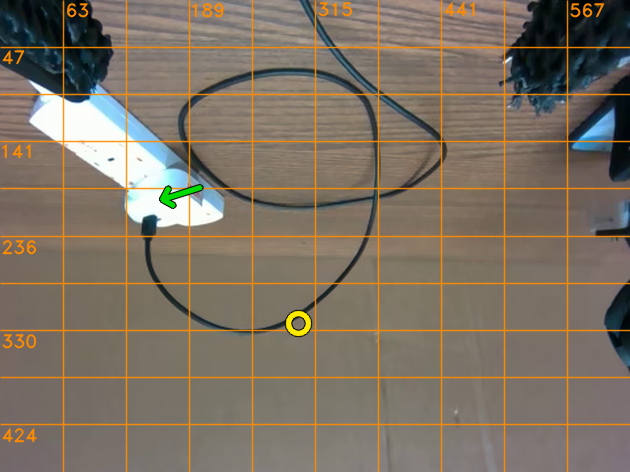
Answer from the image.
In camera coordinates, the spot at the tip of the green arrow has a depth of 15 inches.
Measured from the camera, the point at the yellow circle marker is 24 inches away.
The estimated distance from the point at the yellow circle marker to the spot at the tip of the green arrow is 11 inches.
